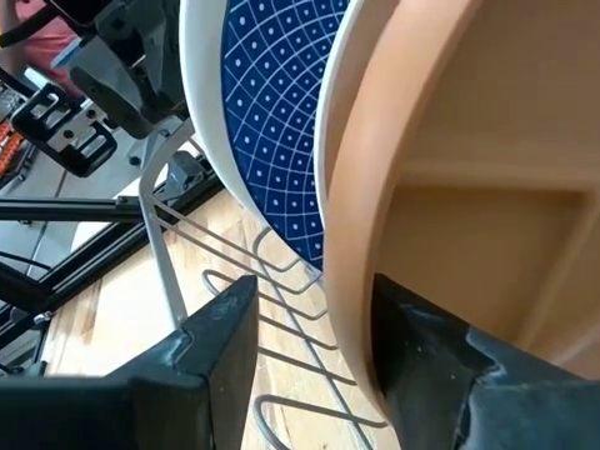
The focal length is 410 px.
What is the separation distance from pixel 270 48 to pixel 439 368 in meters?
0.139

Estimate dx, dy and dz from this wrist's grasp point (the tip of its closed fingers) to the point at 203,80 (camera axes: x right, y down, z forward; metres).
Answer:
(-0.045, -0.078, 0.056)

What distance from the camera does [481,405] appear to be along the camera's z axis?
58 mm

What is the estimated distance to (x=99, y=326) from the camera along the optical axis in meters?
0.451

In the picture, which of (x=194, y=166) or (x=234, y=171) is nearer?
(x=234, y=171)

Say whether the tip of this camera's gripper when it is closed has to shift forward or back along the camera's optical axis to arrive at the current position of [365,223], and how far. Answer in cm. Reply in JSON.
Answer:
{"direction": "back", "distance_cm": 3.6}

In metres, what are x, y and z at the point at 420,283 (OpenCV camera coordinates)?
(0.032, 0.015, 0.109)

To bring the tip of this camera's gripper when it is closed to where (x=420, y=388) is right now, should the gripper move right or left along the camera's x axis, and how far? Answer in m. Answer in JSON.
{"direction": "right", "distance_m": 0.018}

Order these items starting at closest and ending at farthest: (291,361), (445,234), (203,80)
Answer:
(445,234), (203,80), (291,361)

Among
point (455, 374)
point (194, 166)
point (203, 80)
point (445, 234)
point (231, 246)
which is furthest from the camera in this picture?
point (194, 166)

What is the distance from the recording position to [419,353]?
0.253ft

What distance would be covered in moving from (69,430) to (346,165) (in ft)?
0.191

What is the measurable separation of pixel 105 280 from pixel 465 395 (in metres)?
0.525

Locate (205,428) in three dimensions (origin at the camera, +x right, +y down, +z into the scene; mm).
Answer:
(-12, 26, 52)

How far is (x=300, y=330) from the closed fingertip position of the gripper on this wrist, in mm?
195

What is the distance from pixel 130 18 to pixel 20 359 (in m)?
0.501

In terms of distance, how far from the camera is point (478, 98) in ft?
0.297

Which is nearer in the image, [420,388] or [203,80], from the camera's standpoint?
[420,388]

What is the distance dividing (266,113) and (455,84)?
0.326ft

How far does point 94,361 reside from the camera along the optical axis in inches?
16.41

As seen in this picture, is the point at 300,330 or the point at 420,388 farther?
the point at 300,330

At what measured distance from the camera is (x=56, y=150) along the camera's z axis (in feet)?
0.842

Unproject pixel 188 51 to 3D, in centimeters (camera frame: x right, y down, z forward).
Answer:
(-4.6, -7.0, 16.1)

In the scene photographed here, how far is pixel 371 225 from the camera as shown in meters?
0.073

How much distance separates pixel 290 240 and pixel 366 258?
0.395 ft

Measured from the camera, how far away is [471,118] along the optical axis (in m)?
0.092

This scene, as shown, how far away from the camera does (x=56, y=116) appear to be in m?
0.250
